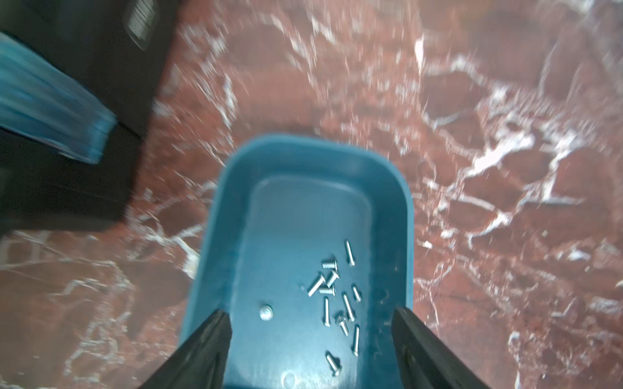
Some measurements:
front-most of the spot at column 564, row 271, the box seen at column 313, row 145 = The box seen at column 313, row 145
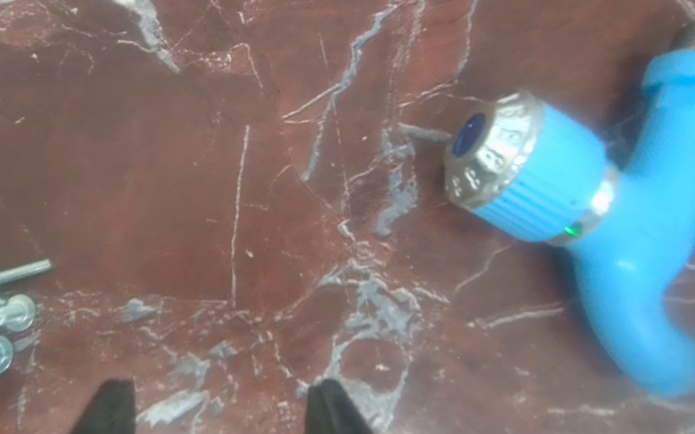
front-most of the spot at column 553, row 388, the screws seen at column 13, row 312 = The screws seen at column 13, row 312
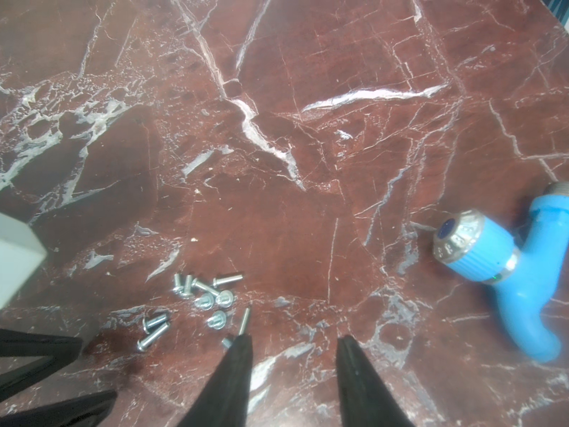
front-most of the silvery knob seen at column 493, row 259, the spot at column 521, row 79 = The silvery knob seen at column 493, row 259
